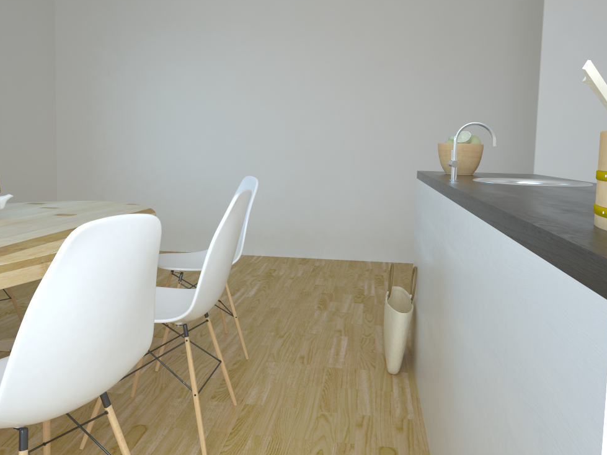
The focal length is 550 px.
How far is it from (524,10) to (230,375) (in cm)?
410

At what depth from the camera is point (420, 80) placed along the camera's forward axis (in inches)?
195

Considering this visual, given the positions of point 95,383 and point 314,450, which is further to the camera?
point 314,450

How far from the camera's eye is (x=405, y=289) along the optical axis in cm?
423

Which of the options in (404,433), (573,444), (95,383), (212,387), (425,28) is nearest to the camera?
(573,444)

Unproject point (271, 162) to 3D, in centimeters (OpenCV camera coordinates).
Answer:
(-30, -63, 522)

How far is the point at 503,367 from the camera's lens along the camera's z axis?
950 millimetres

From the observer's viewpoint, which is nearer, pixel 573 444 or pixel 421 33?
pixel 573 444

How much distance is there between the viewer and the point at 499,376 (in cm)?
98

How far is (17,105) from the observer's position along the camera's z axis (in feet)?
15.9

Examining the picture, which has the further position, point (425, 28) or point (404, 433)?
point (425, 28)

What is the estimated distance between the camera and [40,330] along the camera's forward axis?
1.09 metres

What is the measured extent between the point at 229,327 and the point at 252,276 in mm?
1275

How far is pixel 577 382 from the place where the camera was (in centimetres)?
62

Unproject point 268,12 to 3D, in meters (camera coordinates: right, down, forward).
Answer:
(-0.33, -2.01, 5.03)

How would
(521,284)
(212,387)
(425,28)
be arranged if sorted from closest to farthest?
1. (521,284)
2. (212,387)
3. (425,28)

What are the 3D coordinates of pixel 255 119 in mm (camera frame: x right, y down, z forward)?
(-456, -1027, 5189)

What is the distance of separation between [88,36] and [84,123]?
853mm

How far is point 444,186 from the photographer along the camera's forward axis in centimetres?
178

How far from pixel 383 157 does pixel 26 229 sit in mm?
3591

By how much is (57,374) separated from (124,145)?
14.9 feet

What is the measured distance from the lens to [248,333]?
3.15 m

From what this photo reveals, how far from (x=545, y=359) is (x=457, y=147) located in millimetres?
1824
